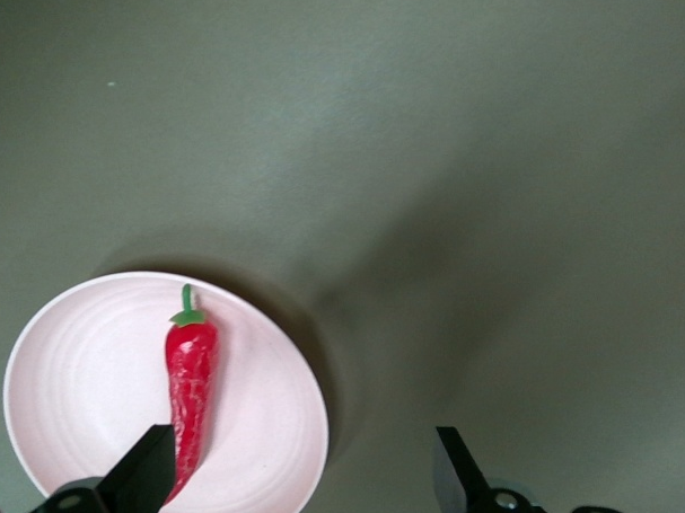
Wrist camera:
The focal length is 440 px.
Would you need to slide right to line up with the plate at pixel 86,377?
no
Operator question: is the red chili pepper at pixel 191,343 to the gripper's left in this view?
yes
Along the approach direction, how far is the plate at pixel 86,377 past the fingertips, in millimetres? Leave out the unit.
109
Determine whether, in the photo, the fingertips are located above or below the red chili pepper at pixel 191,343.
below
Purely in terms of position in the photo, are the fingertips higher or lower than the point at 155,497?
higher
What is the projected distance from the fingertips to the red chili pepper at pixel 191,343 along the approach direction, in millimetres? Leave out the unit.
80
